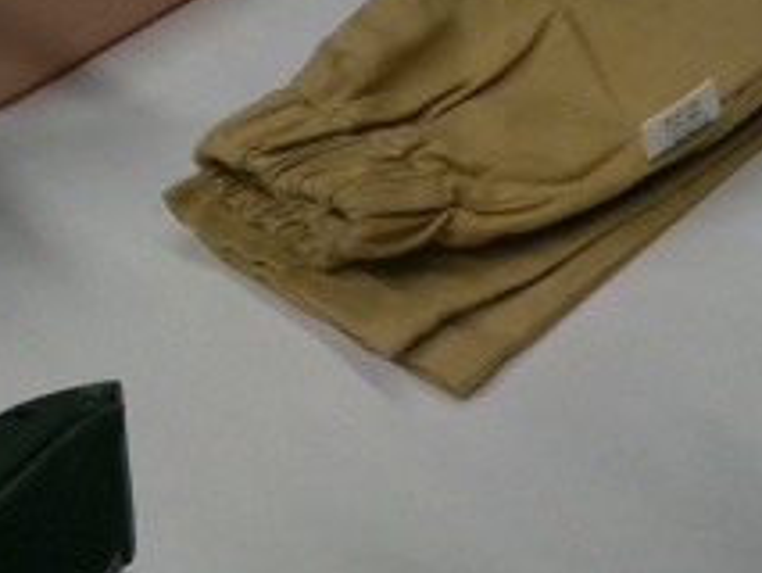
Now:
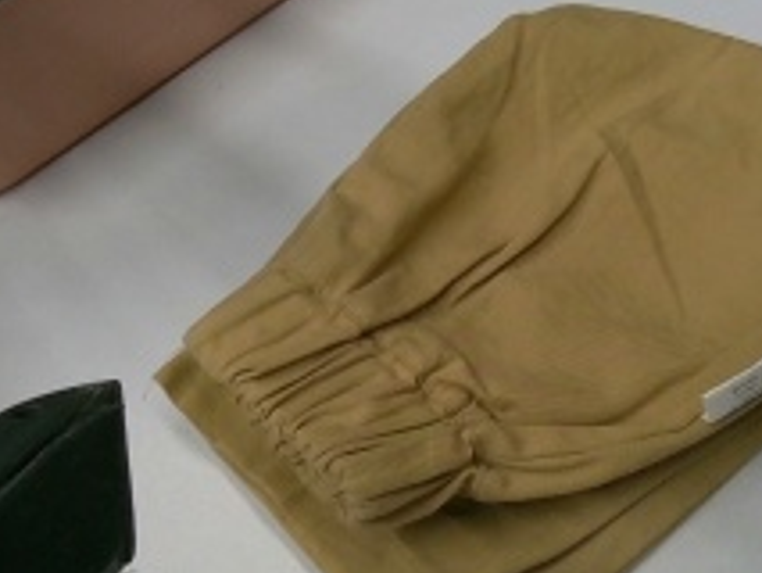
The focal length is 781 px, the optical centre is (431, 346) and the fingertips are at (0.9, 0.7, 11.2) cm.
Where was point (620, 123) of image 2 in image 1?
out of view
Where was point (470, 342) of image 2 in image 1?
[446, 138]
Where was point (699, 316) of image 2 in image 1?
[635, 112]
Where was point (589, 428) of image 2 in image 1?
[550, 185]
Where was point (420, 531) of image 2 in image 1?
[408, 279]
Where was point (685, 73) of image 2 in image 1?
out of view
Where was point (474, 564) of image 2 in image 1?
[455, 294]
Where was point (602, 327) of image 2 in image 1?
[556, 124]
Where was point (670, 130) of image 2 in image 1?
out of view
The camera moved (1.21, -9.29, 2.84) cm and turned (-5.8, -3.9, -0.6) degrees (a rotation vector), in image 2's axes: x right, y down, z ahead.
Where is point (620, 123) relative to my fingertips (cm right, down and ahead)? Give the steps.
In image 1: out of view, so can't triangulate
Depth ≈ 25.9 cm
Right of the camera = (x - centre x) × depth / focal length = (620 - 431) × 25.9 / 781 = 6.3 cm
Down from the camera = (y - centre y) × depth / focal length = (123 - 346) × 25.9 / 781 = -7.4 cm
From the fingertips = (right, down, depth) - fingertips = (6.3, -7.4, 25.9) - (0.9, 0.7, 11.2) = (5.4, -8.1, 14.7) cm
Between the fingers? no
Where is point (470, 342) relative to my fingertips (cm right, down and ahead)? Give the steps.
In image 1: (446, 138)
Lens distortion: small
With the camera's turn undone = (446, 138) rotated by (5.8, 3.9, 0.6) degrees = (503, 50)
Shift in y = 50 - 342 = -292 px
Pixels from centre = 50 - 346 = -296 px
Depth = (focal length × move down - pixels from centre × move ahead) / shift = (781 × (-9.29) - (-296) × 2.84) / (-292) = (-7255.49 - (-840.64)) / (-292) = -6414.85 / (-292) = 22.0 cm
Right of the camera = (x - centre x) × depth / focal length = (470 - 431) × 22.0 / 781 = 1.1 cm
Down from the camera = (y - centre y) × depth / focal length = (342 - 346) × 22.0 / 781 = -0.1 cm
From the fingertips = (right, down, depth) - fingertips = (1.1, -0.1, 22.0) - (0.9, 0.7, 11.2) = (0.2, -0.8, 10.8) cm
Between the fingers? no
